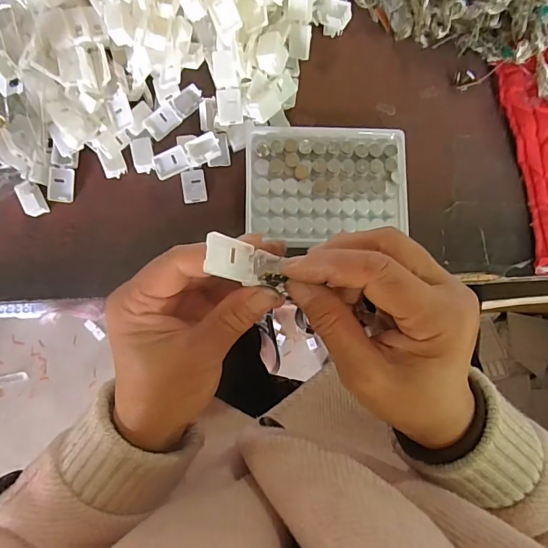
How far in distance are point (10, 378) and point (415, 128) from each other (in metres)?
1.033

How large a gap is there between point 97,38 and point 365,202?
0.789 feet

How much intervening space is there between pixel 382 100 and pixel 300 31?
0.093m

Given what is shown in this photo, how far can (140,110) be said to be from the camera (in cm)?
36.3

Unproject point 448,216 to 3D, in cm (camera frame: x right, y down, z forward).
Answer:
(15.2, -5.0, 38.6)

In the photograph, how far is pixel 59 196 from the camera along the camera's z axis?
14.44 inches

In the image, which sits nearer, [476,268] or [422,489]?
[422,489]

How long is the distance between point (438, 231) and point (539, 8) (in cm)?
20.8

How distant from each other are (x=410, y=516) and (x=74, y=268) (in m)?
0.298

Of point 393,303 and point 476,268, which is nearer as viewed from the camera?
point 393,303

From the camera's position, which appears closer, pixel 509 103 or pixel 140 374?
pixel 140 374

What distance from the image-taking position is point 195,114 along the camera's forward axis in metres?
0.376

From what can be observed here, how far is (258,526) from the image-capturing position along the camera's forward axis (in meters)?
0.238

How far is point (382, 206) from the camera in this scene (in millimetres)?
359

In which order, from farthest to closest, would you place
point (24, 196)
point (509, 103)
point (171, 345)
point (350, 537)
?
point (509, 103) → point (24, 196) → point (171, 345) → point (350, 537)

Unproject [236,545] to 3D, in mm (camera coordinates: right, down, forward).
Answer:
(-19, 138, 225)

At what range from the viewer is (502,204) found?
0.393 m

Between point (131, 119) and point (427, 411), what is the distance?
0.302 m

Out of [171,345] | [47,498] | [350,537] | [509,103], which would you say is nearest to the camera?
[350,537]

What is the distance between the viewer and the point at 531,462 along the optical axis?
0.828 feet

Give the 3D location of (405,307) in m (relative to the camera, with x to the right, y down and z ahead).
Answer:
(0.059, 0.015, 0.198)

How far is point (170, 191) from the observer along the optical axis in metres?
0.371

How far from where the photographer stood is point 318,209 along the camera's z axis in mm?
355
